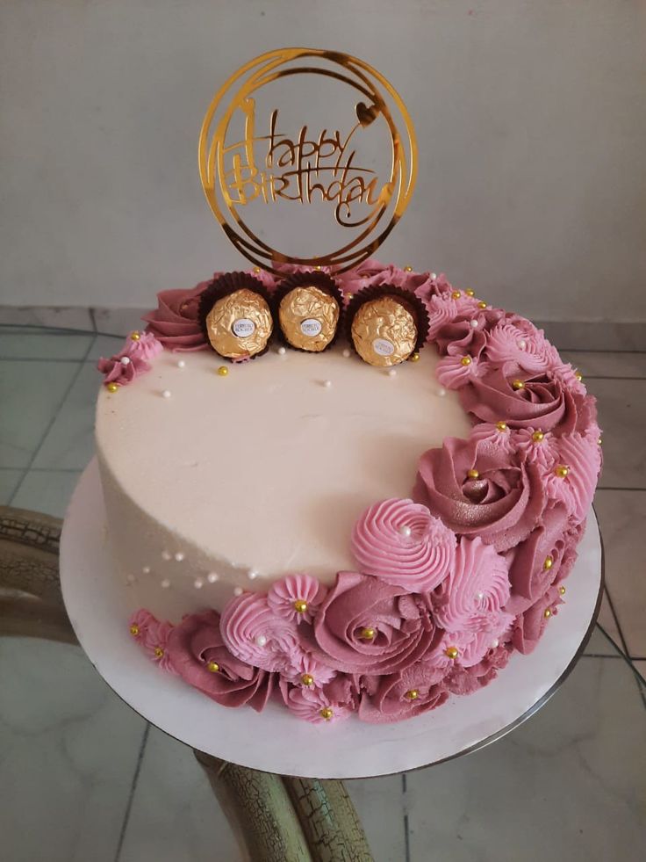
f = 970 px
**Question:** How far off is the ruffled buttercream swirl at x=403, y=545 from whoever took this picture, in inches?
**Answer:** 14 inches.

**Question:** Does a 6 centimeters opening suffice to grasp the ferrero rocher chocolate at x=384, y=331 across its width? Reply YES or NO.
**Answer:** YES.

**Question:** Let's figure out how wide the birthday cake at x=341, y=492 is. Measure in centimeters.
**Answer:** 19 centimeters.

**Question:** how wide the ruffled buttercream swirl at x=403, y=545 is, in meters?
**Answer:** 0.04 meters.

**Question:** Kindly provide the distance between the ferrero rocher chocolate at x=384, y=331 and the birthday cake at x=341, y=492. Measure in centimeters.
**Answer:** 8 centimeters.

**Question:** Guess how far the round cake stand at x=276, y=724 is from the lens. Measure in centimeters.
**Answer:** 38 centimeters.

